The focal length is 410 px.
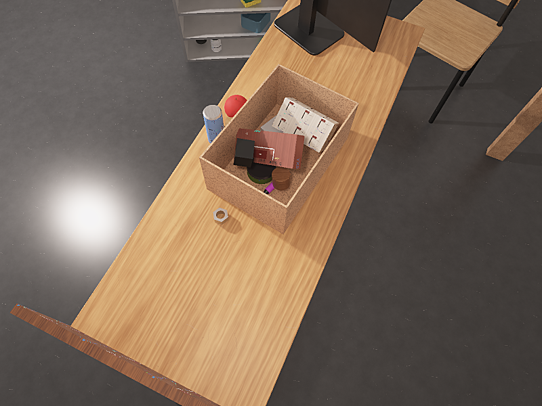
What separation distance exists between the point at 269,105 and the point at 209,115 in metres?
0.223

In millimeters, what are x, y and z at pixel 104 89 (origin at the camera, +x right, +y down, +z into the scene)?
(-1018, -695, 2518)

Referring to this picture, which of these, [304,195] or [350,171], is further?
[350,171]

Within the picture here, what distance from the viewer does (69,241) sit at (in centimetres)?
208.1

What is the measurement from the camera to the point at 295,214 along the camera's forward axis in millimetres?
1134

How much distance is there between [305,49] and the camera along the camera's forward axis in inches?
56.50

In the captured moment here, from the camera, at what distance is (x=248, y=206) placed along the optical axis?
1.116 meters

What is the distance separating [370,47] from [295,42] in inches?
11.07

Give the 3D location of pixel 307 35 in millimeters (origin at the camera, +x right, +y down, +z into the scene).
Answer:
(131, -595, 1460)

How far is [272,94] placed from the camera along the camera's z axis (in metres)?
1.254

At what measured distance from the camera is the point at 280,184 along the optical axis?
113.9 cm

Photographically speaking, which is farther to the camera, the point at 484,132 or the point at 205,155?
the point at 484,132

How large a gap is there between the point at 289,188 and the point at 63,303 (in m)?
1.380

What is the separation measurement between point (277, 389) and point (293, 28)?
148.2 cm

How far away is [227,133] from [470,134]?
73.67 inches

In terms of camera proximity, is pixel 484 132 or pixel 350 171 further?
pixel 484 132

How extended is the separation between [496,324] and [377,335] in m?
0.577

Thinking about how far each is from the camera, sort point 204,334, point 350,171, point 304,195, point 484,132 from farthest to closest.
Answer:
point 484,132, point 350,171, point 304,195, point 204,334

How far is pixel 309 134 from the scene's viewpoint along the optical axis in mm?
1152

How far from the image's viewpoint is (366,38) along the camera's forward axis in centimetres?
129.6

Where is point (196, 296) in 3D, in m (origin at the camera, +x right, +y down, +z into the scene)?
(-0.190, 0.240, 1.053)

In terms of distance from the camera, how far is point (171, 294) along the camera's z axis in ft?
3.459

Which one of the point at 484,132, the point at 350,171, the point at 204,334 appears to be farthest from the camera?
the point at 484,132
